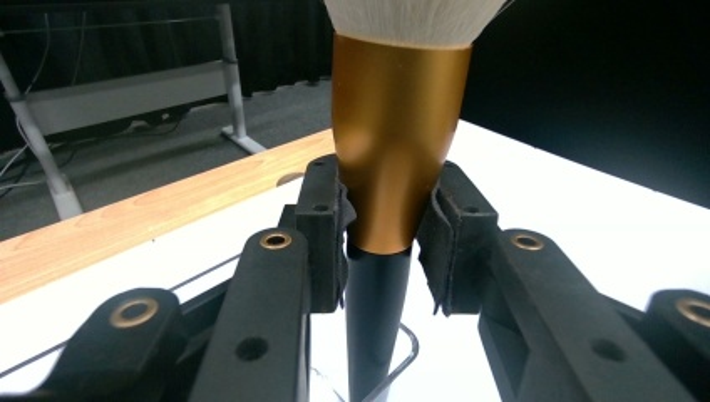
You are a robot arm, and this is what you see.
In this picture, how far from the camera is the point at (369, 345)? ~12.2 centimeters
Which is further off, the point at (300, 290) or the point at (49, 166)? The point at (49, 166)
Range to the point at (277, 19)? ~205.9 centimeters
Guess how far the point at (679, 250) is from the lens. ~30.2 centimeters
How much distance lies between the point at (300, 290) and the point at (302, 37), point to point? ~242.7 centimeters
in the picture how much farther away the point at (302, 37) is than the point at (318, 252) ~215.8 centimeters
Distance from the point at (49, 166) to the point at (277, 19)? ~137.4 centimeters
